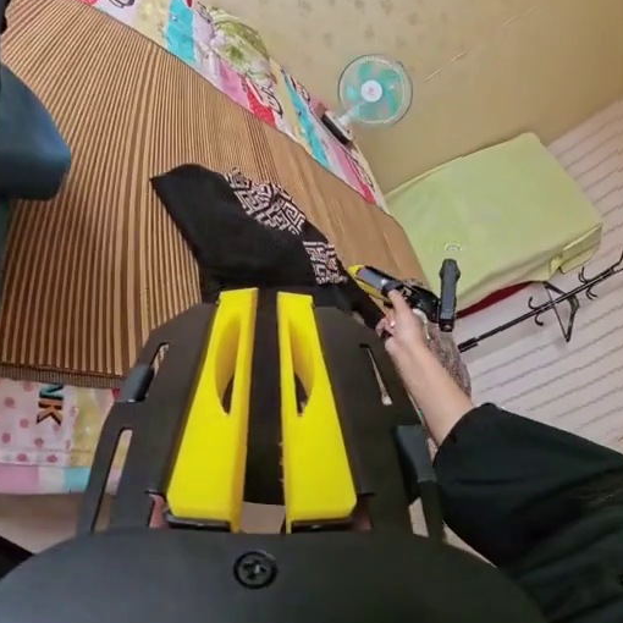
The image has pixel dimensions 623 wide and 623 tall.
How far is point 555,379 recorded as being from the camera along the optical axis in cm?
221.0

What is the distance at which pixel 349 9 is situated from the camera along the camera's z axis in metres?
1.305

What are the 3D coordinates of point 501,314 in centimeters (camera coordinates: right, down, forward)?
(145.9, 3.1, 245.3)

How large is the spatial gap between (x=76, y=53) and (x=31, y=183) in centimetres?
46.3

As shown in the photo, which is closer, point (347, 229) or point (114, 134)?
point (114, 134)

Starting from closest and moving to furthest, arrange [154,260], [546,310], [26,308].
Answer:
1. [26,308]
2. [154,260]
3. [546,310]

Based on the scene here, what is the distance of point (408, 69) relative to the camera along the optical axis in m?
1.679

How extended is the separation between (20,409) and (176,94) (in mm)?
718

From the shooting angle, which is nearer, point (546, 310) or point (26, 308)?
point (26, 308)

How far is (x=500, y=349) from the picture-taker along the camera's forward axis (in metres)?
2.485

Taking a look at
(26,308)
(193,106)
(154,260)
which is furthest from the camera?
(193,106)

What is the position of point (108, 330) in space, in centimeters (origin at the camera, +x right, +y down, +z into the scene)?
(-21.2, 2.1, 32.1)

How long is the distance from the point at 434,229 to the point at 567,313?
3.822 feet

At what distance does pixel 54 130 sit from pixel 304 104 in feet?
4.953

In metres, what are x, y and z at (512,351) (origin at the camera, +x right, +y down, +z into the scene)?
(1.549, 0.307, 2.426)

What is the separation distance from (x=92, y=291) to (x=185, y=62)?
2.591ft

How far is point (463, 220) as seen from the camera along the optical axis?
2.334 m

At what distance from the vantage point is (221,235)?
0.511 m

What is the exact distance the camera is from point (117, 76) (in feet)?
1.649

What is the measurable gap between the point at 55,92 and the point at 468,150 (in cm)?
274.1

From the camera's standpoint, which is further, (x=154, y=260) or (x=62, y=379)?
(x=154, y=260)

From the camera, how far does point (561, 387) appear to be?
85.79 inches

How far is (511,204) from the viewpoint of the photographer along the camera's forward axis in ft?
7.187
